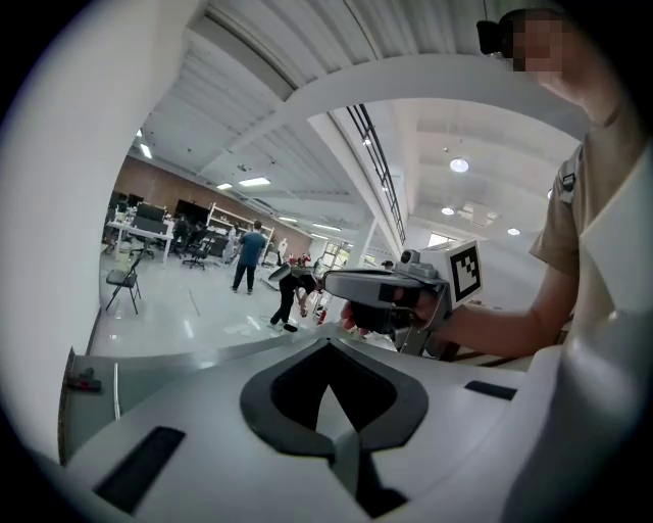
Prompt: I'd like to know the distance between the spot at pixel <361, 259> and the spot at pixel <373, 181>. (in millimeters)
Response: Approximately 1555 millimeters.

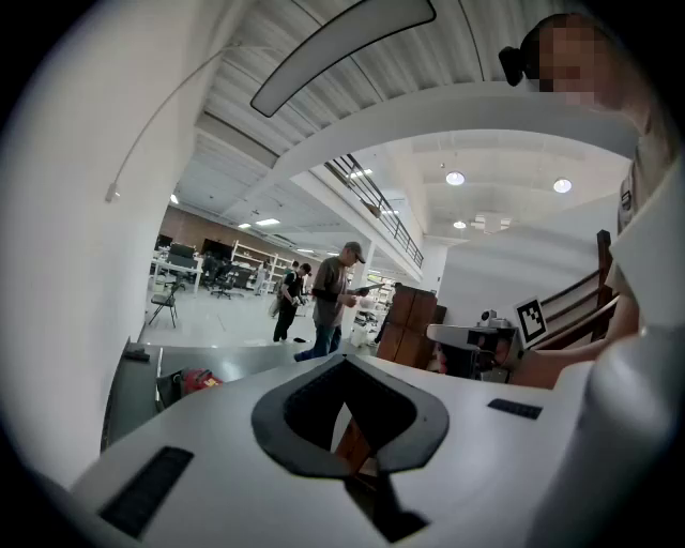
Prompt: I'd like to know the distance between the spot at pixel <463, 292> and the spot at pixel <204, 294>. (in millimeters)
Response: Approximately 6147 millimeters.

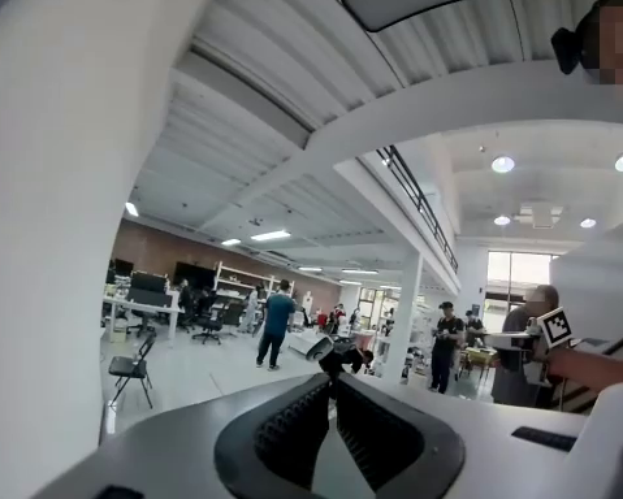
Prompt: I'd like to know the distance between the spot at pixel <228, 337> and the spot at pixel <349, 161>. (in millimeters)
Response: Approximately 5126 millimeters.

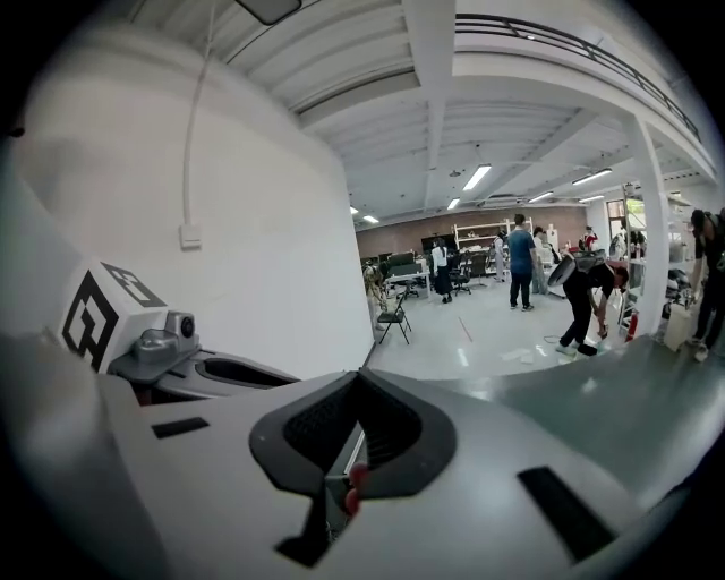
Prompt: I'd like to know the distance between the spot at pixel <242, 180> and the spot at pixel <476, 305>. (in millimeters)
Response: Approximately 4219 millimeters.

